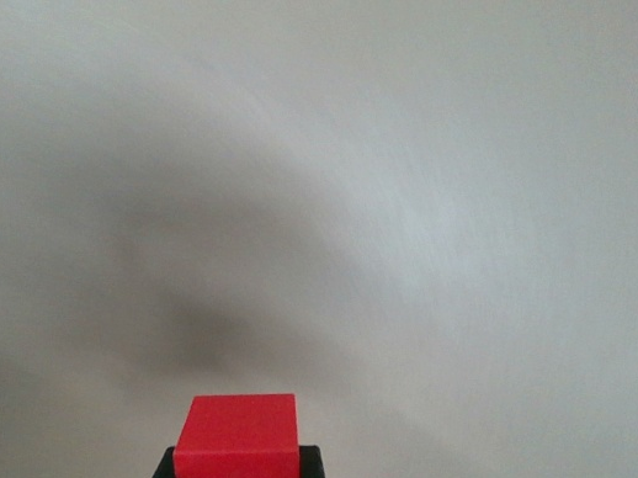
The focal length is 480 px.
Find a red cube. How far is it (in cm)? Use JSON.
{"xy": [237, 450], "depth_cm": 12.3}
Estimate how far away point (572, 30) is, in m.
0.21
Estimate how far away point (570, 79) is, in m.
0.21
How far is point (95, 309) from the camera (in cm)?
24.6
